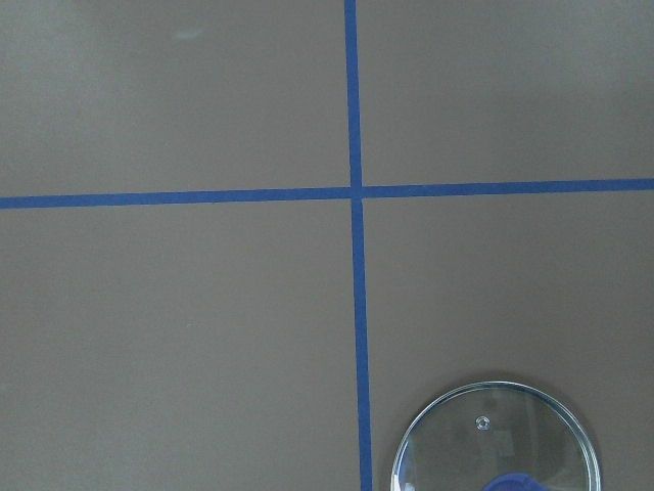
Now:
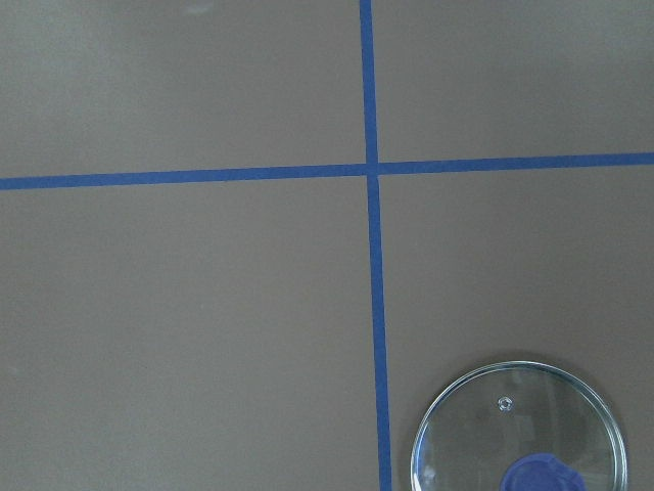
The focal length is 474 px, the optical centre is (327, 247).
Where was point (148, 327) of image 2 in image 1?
[136, 346]
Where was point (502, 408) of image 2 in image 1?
[479, 427]
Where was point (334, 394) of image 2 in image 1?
[317, 412]
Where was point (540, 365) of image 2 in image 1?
[518, 386]
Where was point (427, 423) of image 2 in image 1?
[408, 440]
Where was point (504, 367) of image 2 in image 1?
[483, 387]
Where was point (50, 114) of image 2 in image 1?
[41, 135]
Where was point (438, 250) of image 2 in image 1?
[420, 272]
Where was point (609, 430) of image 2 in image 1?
[583, 448]
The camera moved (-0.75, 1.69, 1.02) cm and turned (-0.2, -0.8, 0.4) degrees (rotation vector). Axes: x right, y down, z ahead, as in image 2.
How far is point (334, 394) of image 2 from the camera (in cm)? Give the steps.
Match in image 1: (317, 412)
Lens distortion: small
Corrected for the turn = (317, 412) rotated by (0.2, 0.8, -0.4) degrees = (325, 410)
Disparity in y = 410 - 394 = 16 px
Pixels from centre = 410 - 247 = 163 px
Depth = (focal length * move down - pixels from centre * move ahead) / disparity = (474 * 1.69 - 163 * 1.02) / 16 = (801.06 - 166.26) / 16 = 634.8 / 16 = 39.7 cm
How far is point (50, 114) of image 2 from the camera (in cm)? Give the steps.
Match in image 1: (41, 135)
Lens distortion: small
Corrected for the turn = (41, 135) rotated by (0.2, 0.8, -0.4) degrees = (49, 136)
Disparity in y = 136 - 114 = 22 px
Pixels from centre = 136 - 247 = -111 px
Depth = (focal length * move down - pixels from centre * move ahead) / disparity = (474 * 1.69 - (-111) * 1.02) / 22 = (801.06 - (-113.22)) / 22 = 914.28 / 22 = 41.6 cm
